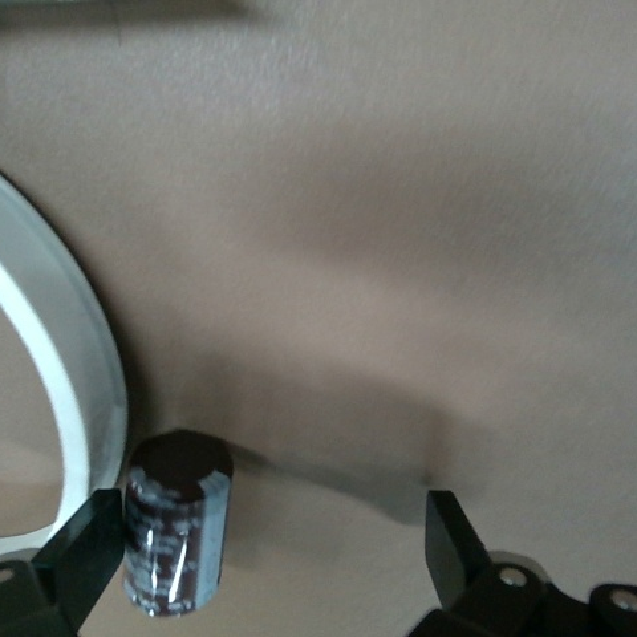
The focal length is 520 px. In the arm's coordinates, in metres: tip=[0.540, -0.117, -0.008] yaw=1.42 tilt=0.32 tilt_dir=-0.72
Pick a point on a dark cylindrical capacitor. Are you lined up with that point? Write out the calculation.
Dark cylindrical capacitor: pixel (178, 523)
Spot straight below the gripper: (275, 516)
Error right in the picture ≈ -0.019 m
Error up in the picture ≈ 0.018 m
Picture right, in the arm's axes = (cos(yaw), sin(yaw)) = (cos(1.42), sin(1.42)) = (0.150, 0.989)
Picture up, in the arm's axes = (-sin(yaw), cos(yaw)) = (-0.989, 0.150)
Move = error right × picture right + error up × picture up = -0.019 × (0.150, 0.989) + 0.018 × (-0.989, 0.150) = (-0.021, -0.016) m
Goal = tip + move = (0.540, -0.117) + (-0.021, -0.016) = (0.519, -0.133) m
Length of the move = √((-0.021)² + (-0.016)²) = 0.026 m
Lined up (within 0.02 m)? 0.026 ≥ 0.02, so no
